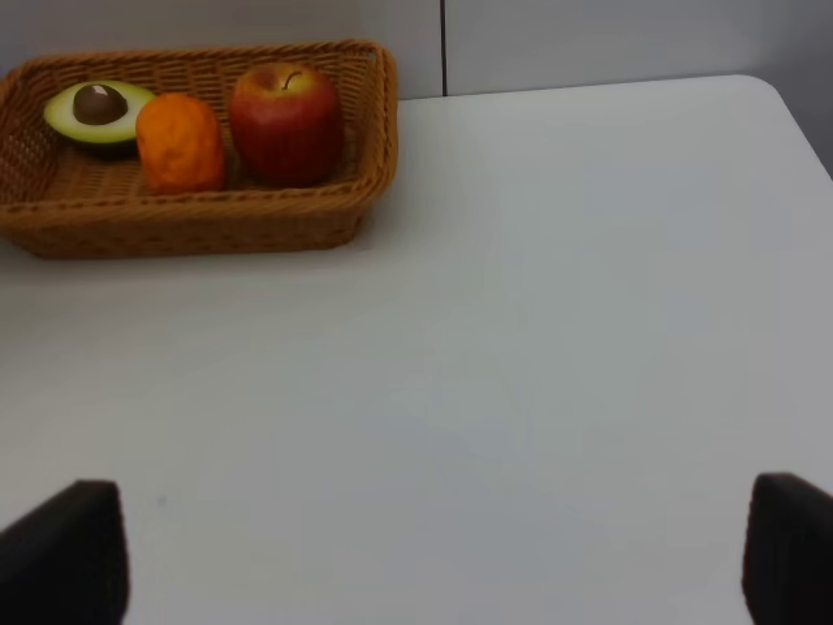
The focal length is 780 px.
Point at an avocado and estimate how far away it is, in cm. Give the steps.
Location: (94, 111)
Opposite edges: (84, 149), (106, 81)
Size in the image = √((106 − 84)² + (149 − 81)²) = 71 px
Real size ≈ 5.4 cm
Distance from the camera = focal length × real size ÷ size in the image = 780 × 5.4 ÷ 71 = 59.3 cm
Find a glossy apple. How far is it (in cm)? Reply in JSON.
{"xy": [288, 124], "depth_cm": 53.3}
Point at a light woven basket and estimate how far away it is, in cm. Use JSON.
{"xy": [370, 156], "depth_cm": 54.0}
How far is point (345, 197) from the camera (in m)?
0.493
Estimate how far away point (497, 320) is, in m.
0.497
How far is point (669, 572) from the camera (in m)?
0.379
